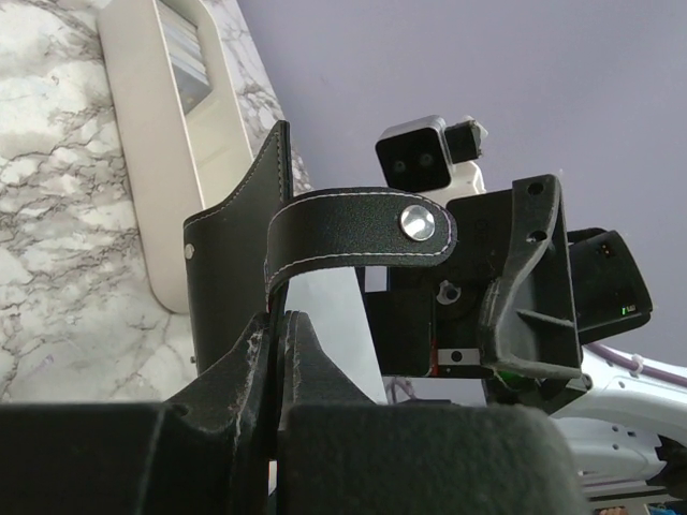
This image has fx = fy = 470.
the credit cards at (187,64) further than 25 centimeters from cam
Yes
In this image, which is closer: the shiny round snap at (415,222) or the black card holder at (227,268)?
The shiny round snap
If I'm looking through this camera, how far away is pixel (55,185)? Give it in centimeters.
33.9 centimeters
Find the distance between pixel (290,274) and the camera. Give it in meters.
0.115 meters
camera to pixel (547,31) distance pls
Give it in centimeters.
68.0 centimeters
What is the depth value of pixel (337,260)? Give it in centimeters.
11.1 centimeters
